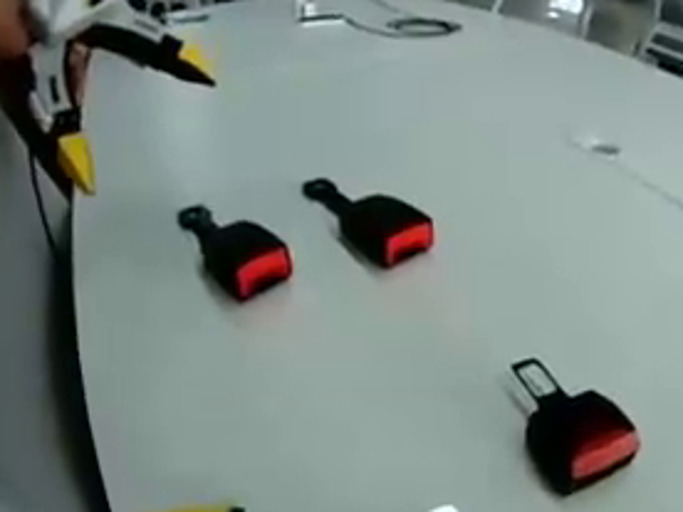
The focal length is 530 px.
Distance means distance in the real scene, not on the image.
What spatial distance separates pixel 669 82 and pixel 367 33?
696 mm

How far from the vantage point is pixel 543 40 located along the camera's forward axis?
1.170m

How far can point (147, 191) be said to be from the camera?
533 millimetres

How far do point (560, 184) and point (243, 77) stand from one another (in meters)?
0.578

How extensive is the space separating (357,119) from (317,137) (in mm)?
76

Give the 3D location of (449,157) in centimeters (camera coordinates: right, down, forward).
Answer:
(11.7, -11.1, 56.9)

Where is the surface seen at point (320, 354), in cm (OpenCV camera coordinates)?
(-1.5, 6.2, 33.2)

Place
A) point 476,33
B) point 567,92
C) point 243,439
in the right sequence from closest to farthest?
point 243,439
point 567,92
point 476,33

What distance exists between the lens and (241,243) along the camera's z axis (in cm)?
38.6

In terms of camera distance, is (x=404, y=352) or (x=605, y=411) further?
(x=404, y=352)

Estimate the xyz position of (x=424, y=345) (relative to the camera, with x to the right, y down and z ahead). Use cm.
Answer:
(5.3, 5.8, 33.3)

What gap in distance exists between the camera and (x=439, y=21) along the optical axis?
4.204ft

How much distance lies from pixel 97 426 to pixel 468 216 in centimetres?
35.0

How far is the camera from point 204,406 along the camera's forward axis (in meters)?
0.303

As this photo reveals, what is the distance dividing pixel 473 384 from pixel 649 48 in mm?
3541

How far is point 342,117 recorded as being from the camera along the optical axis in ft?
2.221

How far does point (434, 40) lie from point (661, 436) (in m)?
1.029

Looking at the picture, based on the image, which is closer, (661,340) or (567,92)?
(661,340)

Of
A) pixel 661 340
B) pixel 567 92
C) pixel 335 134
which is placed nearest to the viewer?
pixel 661 340

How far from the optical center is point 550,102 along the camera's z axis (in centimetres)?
74.1

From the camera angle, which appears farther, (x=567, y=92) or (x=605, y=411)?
(x=567, y=92)

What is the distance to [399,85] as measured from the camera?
797 millimetres

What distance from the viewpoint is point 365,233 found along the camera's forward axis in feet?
1.329
